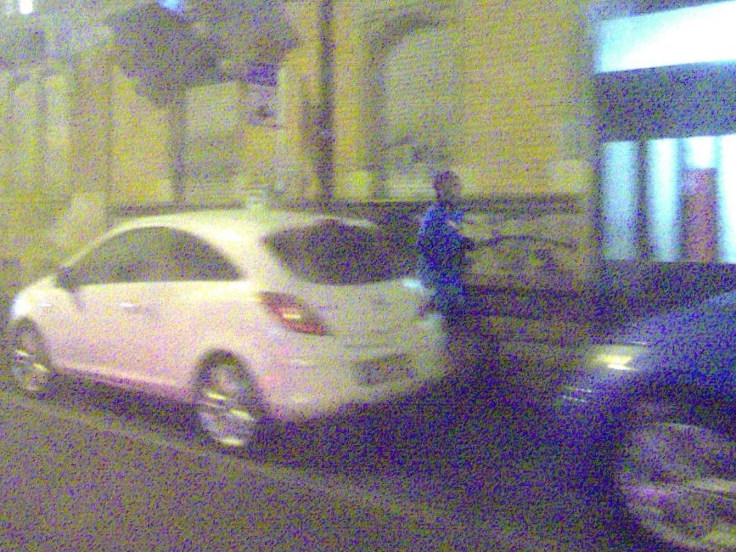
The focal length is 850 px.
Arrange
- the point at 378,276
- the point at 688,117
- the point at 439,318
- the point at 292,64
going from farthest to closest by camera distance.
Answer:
the point at 292,64
the point at 688,117
the point at 439,318
the point at 378,276

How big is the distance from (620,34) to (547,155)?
144 cm

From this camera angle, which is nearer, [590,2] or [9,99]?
[590,2]

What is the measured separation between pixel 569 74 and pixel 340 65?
2.91 m

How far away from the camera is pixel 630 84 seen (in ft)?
25.8

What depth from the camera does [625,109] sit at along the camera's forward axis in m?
7.89

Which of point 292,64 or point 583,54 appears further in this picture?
point 292,64

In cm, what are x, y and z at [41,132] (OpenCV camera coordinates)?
(-557, -237, 1407)

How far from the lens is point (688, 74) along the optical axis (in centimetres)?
752

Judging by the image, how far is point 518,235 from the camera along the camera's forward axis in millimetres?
8454

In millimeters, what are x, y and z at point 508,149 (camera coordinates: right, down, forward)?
(1405, -1241, 8491)

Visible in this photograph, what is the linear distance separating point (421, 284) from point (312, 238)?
0.93 meters

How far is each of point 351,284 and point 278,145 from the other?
17.6 feet

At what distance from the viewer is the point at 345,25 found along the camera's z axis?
9.74m

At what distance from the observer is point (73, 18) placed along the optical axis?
1284 cm

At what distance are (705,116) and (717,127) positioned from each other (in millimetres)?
140

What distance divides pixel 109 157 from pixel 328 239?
8452 mm

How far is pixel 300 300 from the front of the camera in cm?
496

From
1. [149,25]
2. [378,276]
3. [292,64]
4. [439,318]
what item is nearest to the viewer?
[378,276]

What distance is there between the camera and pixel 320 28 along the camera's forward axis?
9.83 meters

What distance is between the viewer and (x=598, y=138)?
318 inches

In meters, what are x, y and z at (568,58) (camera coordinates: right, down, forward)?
(1.91, -2.02, 8.01)

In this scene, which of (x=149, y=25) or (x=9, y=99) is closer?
(x=149, y=25)
